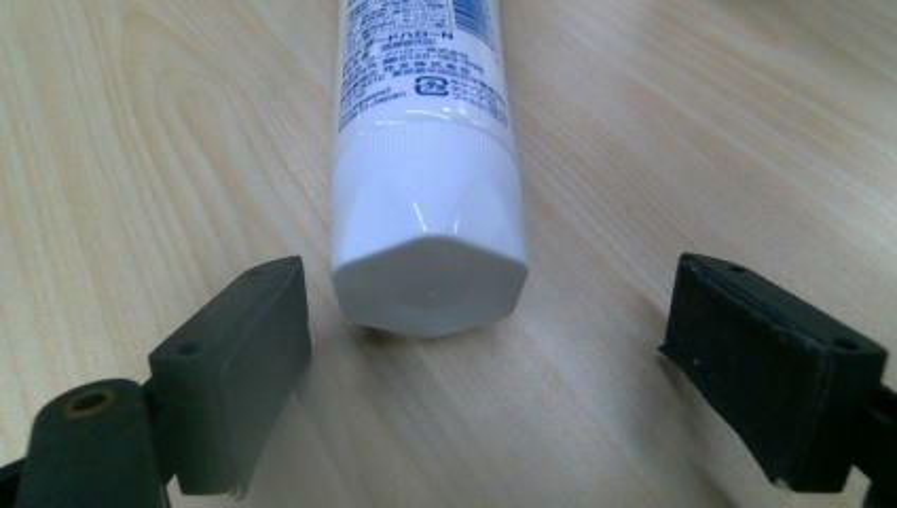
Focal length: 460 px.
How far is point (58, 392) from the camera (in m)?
0.102
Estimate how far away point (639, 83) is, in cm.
14.7
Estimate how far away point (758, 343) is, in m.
0.067
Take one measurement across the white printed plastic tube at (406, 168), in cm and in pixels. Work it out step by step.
True span ≈ 3.5 cm
Edges: (335, 168), (517, 168)
Span in pixels = 517 - 335 = 182 px
